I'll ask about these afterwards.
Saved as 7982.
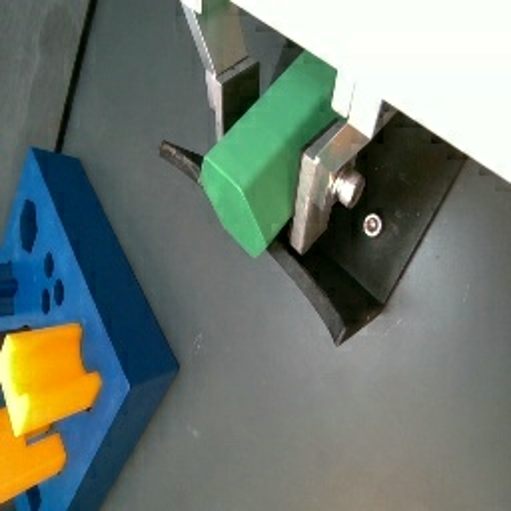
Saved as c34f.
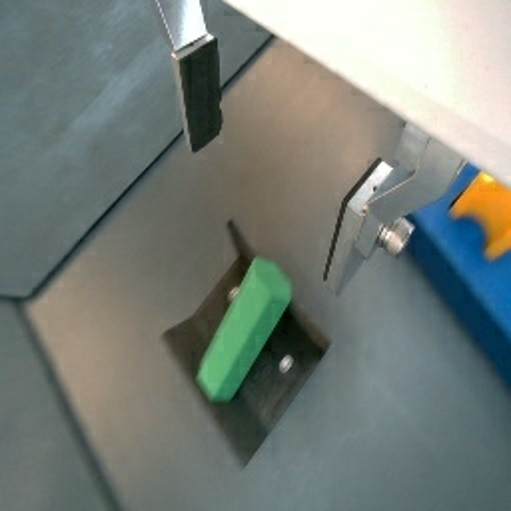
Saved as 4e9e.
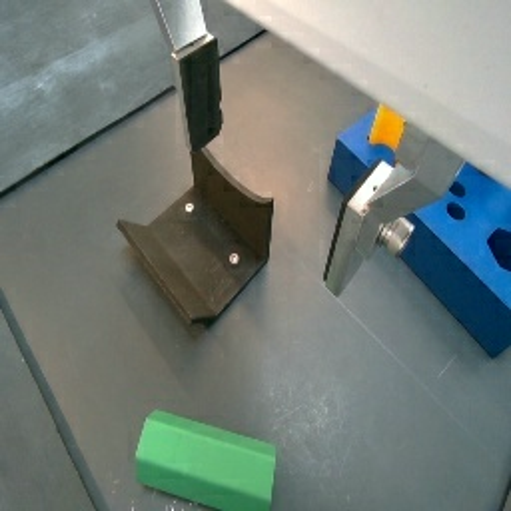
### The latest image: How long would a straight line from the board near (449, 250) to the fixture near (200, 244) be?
about 250 millimeters

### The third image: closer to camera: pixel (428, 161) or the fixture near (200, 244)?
pixel (428, 161)

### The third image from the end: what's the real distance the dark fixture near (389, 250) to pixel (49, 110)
about 383 millimeters

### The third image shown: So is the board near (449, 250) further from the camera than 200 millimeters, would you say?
yep

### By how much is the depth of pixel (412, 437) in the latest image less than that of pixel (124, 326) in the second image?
85 millimeters

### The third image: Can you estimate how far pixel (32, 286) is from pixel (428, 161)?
about 369 millimeters

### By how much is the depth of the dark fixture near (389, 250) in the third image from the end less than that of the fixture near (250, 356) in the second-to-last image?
102 millimeters

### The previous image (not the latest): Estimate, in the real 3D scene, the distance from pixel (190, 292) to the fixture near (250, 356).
about 110 millimeters

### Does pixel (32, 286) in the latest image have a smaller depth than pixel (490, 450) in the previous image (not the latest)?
nope

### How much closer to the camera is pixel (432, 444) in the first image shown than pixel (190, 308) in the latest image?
118 millimeters

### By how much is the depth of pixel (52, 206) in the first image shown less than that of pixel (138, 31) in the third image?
162 millimeters

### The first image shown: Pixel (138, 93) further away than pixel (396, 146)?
yep

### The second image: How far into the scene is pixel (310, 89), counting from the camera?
about 399 millimeters

